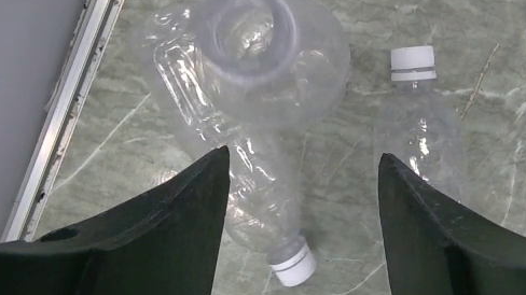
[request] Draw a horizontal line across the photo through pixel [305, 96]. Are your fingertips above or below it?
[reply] below
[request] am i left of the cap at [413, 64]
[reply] yes
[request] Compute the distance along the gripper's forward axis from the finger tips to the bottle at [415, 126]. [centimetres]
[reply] 10.2 centimetres
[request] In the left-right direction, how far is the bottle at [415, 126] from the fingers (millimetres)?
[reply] 71 millimetres right
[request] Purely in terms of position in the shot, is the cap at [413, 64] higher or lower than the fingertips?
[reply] higher
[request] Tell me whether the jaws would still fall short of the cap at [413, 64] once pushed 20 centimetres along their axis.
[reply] no
